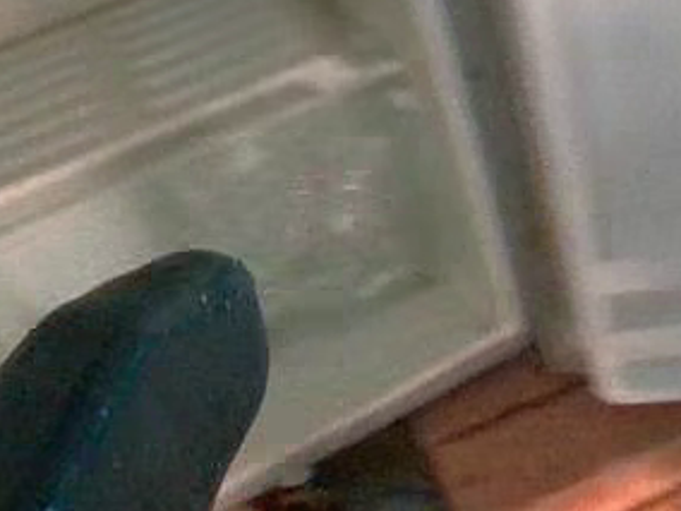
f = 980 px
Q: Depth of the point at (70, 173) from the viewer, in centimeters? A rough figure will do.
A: 71cm, roughly.
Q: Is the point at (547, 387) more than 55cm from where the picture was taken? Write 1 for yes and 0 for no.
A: 1
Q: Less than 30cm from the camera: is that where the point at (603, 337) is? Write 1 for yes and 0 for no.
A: 0
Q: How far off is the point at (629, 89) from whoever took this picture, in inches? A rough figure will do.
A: The point at (629, 89) sits about 20in away.
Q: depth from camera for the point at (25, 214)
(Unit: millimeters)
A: Around 681mm.
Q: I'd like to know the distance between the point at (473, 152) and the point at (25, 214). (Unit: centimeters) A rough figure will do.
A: approx 30cm
